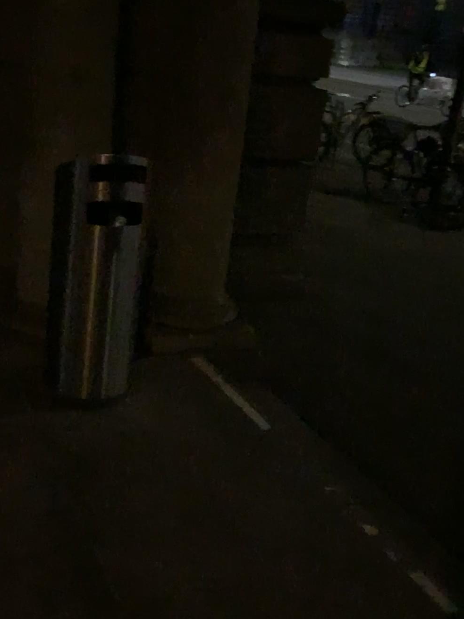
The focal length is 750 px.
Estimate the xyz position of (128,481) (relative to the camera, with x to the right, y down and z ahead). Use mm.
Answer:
(-363, 604, 2626)

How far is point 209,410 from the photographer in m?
3.22

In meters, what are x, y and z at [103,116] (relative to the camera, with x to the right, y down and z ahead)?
(-0.55, -0.83, 3.20)

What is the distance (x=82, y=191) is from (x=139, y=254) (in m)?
0.66

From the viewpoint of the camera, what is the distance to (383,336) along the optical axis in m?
4.74

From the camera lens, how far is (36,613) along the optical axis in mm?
1988

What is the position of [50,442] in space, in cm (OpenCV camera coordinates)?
(-68, 50, 279)

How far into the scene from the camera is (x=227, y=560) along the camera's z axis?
2304 millimetres

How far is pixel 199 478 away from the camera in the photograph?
271 cm

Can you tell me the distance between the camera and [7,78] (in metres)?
3.56

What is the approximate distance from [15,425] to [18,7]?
1.85m

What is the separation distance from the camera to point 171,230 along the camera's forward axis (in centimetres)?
365

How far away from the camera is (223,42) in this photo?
329cm

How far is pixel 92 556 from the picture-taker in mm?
2230
